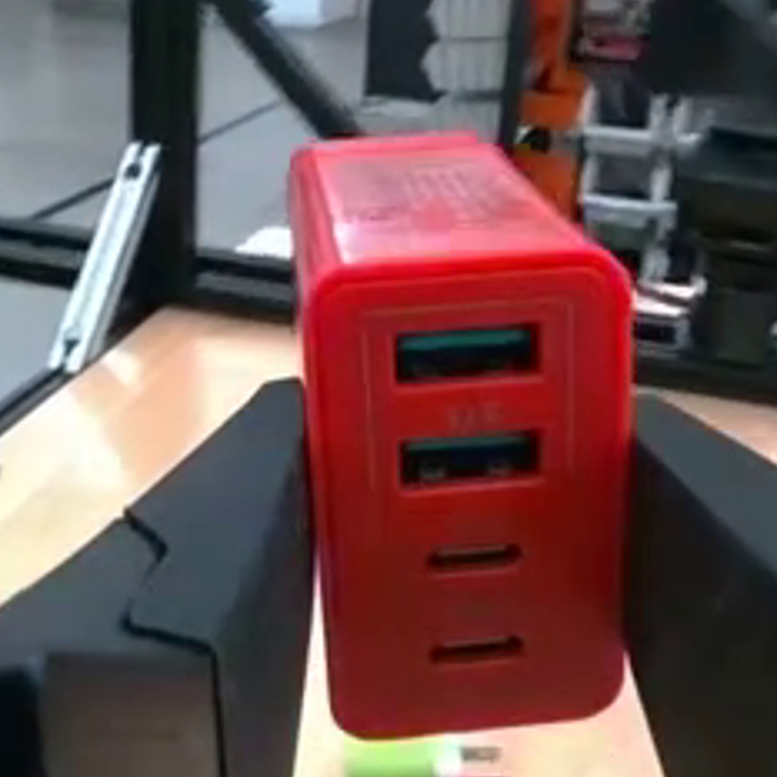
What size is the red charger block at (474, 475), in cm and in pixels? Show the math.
Real size ≈ 6.0 cm
Endpoints: (453, 139), (491, 728)
Size in the image = √((491 - 453)² + (728 - 139)²) = 590 px
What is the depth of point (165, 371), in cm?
62.0
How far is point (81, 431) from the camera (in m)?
0.551
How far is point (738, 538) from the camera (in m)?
0.072
